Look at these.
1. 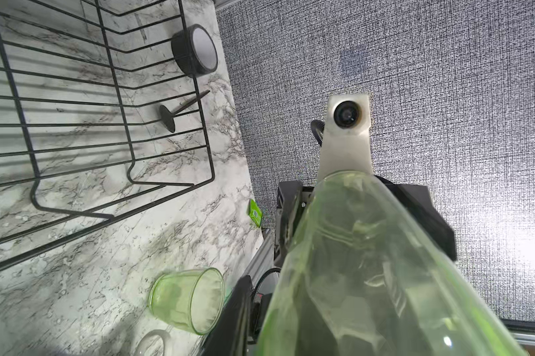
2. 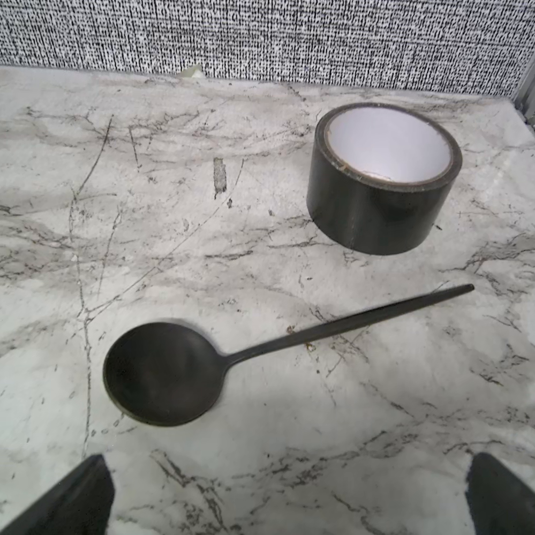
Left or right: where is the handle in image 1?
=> left
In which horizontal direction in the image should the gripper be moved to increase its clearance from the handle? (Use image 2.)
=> left
